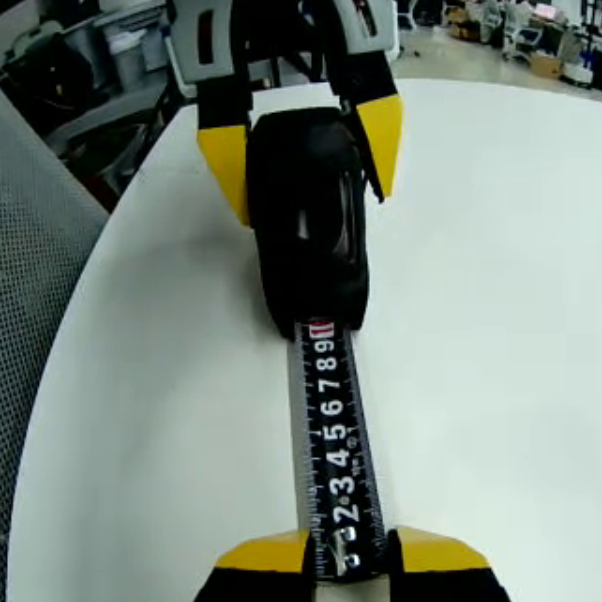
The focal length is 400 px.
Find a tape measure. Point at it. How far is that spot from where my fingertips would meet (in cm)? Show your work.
Where the fingertips would meet: pixel (352, 527), depth ≈ 12.5 cm
Tape measure: pixel (336, 456), depth ≈ 13.2 cm
Ahead = object depth − fingertip depth = 13.2 − 12.5 = 0.7 cm
Right of the fingertips ≈ -0.5 cm
Down from the fingertips ≈ -2.4 cm
Total distance = √(ahead² + right² + down²) = √(0.7² + (-0.5)² + (-2.4)²) = 2.5 cm
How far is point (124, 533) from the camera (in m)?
0.127
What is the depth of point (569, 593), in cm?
10.6
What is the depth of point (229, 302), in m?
0.199
